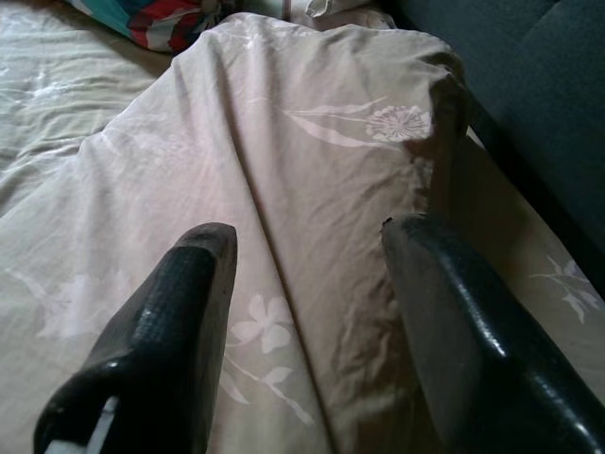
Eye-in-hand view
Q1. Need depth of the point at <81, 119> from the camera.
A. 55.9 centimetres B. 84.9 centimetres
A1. A

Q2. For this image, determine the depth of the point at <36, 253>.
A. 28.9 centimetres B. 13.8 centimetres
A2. A

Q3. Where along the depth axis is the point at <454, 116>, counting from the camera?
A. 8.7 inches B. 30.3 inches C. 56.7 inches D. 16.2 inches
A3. D

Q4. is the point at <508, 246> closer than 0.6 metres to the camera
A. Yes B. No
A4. A

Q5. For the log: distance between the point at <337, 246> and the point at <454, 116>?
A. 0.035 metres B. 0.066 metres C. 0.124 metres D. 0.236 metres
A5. D

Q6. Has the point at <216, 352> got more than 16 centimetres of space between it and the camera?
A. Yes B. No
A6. B

